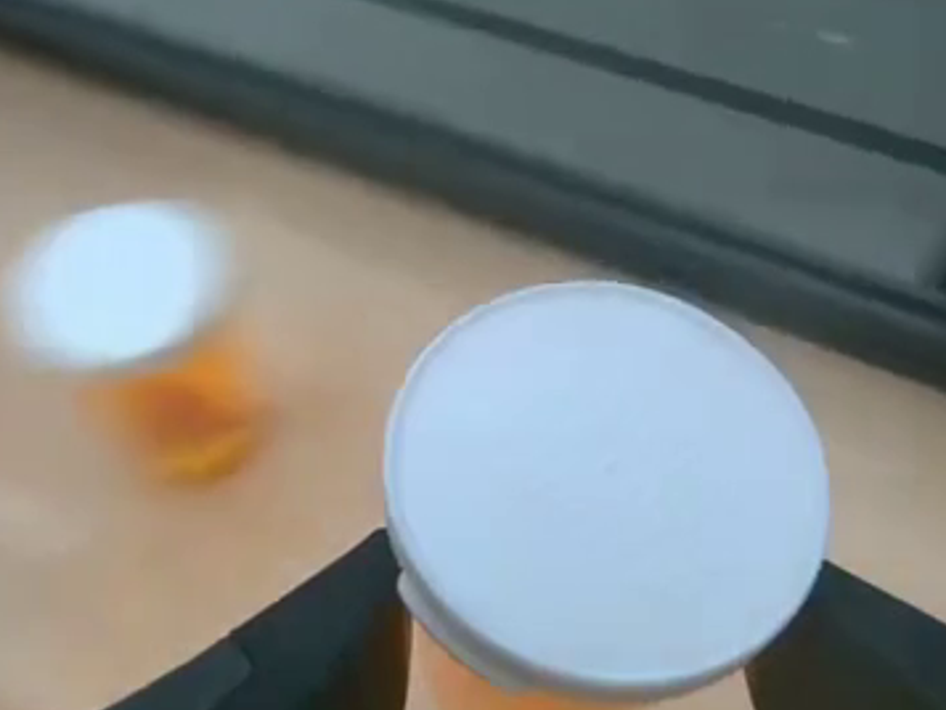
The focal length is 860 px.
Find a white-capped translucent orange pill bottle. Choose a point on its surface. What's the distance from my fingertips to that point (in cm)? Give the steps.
Where the fingertips would meet: at (570, 586), depth: about 10.9 cm
White-capped translucent orange pill bottle: at (610, 507), depth: about 8.4 cm
Forward = object depth - fingertip depth = 8.4 - 10.9 = -2.5 cm
Right of the fingertips: about 0.2 cm
Down from the fingertips: about -1.2 cm
Total distance = sqrt(forward^2 + right^2 + down^2) = sqrt((-2.5)^2 + 0.2^2 + (-1.2)^2) = 2.8 cm
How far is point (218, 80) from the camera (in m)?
0.303
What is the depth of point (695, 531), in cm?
8.4
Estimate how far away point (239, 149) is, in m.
0.309
